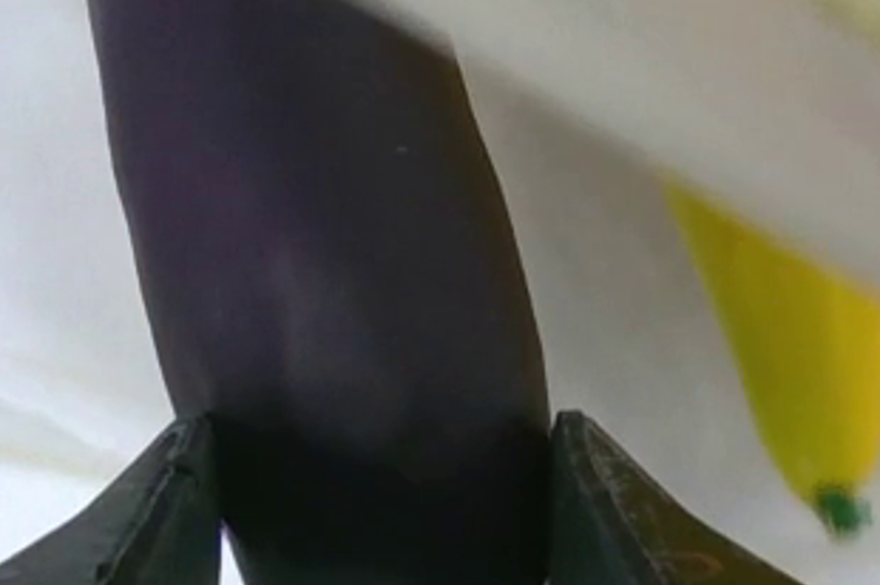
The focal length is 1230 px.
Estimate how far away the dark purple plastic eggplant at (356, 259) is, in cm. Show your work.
Real size ≈ 4.4 cm
Endpoints: (149, 311), (510, 221)
Apparent size = √((510 - 149)² + (311 - 221)²) = 372 px
Depth = focal length · real size / apparent size = 1230 · 4.4 / 372 = 14.5 cm
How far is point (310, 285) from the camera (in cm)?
13.2
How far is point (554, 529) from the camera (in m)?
0.136
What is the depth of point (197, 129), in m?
0.138
